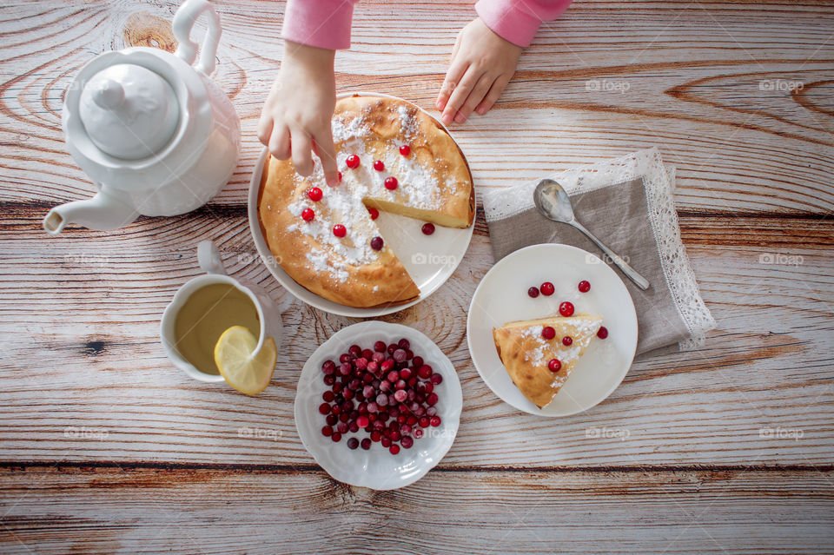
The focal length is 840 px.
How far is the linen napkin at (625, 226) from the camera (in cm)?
78.1
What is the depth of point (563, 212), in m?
0.777
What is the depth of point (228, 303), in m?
0.719
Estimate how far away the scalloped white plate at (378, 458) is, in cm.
76.1
